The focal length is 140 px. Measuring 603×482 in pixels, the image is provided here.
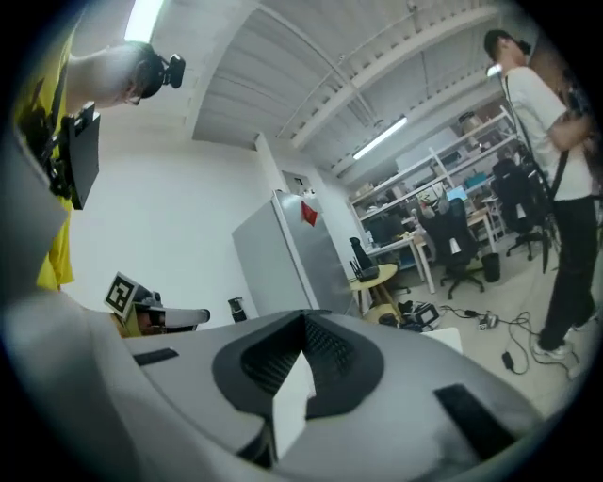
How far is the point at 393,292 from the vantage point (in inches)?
79.59

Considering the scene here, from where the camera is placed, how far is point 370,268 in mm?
1352

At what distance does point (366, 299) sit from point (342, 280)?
0.976 meters

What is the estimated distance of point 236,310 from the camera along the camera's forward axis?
91.7 cm

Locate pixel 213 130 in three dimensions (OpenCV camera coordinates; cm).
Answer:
(-110.7, -136.1, 138.1)

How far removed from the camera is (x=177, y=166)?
102.5cm

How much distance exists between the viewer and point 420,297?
1.516m

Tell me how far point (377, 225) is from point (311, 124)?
207.9cm

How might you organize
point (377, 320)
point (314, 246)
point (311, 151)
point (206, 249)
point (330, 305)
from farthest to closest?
point (311, 151), point (377, 320), point (206, 249), point (314, 246), point (330, 305)

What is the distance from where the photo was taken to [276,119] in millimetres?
1606

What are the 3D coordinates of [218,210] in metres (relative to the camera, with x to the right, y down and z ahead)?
(-0.747, -0.251, 1.169)

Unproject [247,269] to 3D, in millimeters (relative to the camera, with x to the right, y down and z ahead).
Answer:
(-398, 231, 1005)

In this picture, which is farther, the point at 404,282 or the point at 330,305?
the point at 404,282

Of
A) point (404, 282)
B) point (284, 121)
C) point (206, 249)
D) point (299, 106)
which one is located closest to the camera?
point (206, 249)

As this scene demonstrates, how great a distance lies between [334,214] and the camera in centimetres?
203.6

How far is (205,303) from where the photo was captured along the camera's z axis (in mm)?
847

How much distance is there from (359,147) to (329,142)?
35.77 inches

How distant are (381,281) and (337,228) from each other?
104.9 centimetres

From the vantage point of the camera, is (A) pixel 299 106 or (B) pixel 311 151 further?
(B) pixel 311 151

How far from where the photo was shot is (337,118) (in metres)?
1.880

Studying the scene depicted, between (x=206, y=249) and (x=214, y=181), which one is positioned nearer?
(x=206, y=249)

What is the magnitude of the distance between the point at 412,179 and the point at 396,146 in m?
0.944

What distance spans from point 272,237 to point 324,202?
1354 mm
